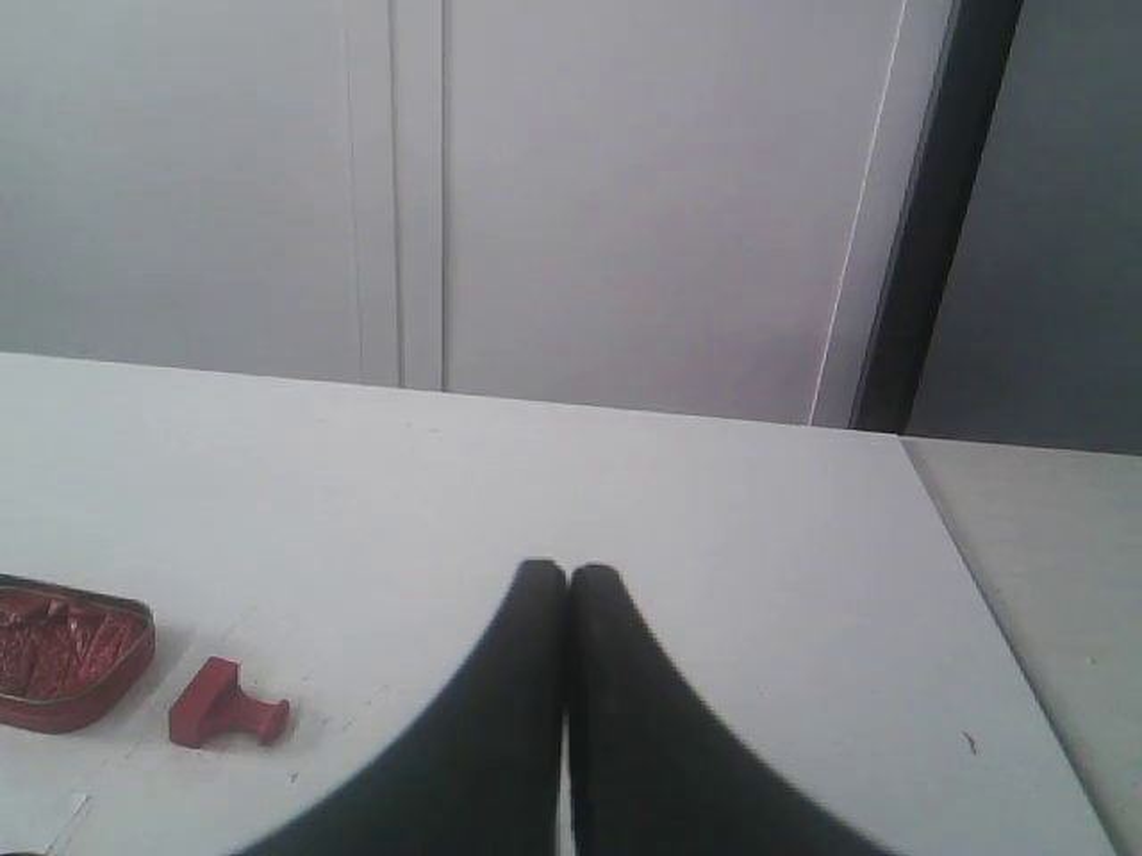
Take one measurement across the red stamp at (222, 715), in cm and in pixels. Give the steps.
Physical span ≈ 5.0 cm
Endpoints: (186, 688), (260, 744)
Apparent span = √((260 − 186)² + (744 − 688)²) = 93 px
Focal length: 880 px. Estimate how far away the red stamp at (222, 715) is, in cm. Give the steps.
Depth = focal length × physical span / apparent span = 880 × 5.0 / 93 = 47.3 cm
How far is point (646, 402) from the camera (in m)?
1.089
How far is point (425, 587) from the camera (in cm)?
59.9
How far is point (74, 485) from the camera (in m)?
0.687
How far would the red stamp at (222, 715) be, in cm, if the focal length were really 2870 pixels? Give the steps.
Depth = focal length × physical span / apparent span = 2870 × 5.0 / 93 = 154.3 cm
